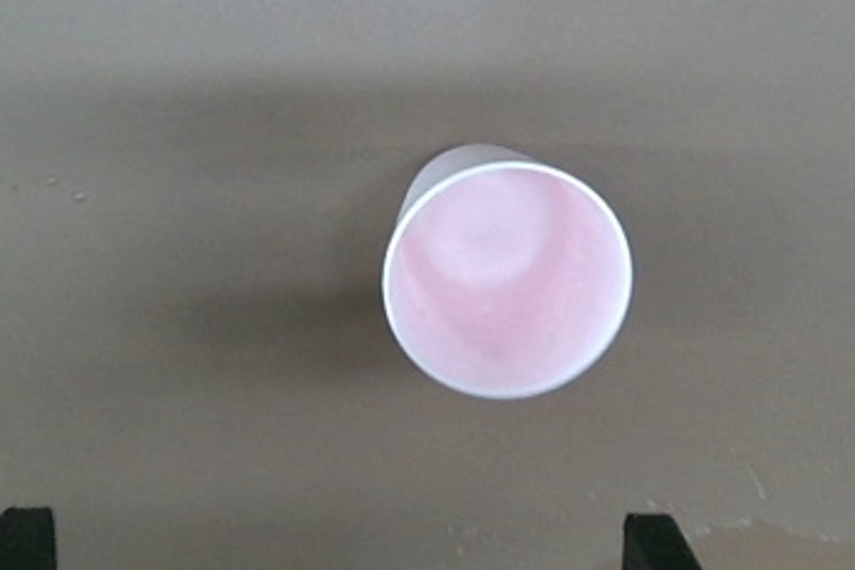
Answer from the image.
- the cup less than 100 mm from the end effector fingertips
Yes or no?
- No
